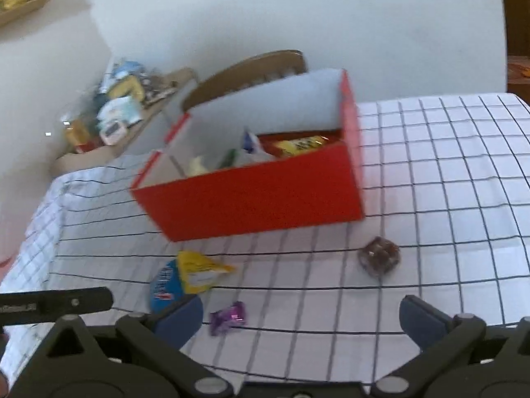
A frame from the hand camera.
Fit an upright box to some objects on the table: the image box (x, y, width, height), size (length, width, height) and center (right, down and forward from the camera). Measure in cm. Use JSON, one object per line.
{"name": "brown wrapped candy", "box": [358, 236, 42, 42], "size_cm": [3.6, 2.9, 2.5], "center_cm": [10.9, 5.7, 27.1]}

